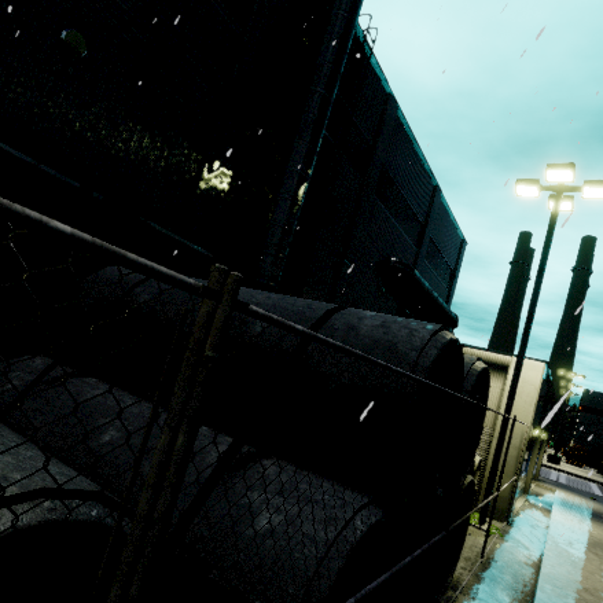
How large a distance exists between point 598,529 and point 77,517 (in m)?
18.9

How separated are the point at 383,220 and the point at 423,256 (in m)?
5.83

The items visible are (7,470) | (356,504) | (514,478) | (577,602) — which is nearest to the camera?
(7,470)

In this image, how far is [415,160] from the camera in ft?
75.2

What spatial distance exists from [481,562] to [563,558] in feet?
10.3

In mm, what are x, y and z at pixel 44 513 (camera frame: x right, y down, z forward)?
(-1220, 1010, 2101)

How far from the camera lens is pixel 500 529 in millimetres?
11531

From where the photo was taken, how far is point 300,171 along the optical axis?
1271 centimetres

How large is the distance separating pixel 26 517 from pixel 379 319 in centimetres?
348

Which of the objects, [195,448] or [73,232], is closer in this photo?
[73,232]

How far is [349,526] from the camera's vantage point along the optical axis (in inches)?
130

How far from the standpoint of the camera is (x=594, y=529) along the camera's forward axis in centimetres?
1481

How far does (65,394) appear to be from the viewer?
209 inches

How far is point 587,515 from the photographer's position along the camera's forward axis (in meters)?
17.4

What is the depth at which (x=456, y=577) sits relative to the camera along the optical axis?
24.8ft

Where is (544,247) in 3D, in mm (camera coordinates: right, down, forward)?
(7034, -1546, 12465)

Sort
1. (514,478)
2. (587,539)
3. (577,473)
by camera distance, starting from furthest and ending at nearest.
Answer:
(577,473), (587,539), (514,478)

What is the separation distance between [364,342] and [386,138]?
56.3 feet

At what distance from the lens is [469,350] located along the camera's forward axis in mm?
14730

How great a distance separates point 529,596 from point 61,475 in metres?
9.28

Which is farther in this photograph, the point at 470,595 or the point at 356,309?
the point at 470,595

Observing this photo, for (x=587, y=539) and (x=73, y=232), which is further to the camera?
(x=587, y=539)

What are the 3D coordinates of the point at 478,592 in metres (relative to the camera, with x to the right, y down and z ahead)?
(3.05, 4.97, 7.14)
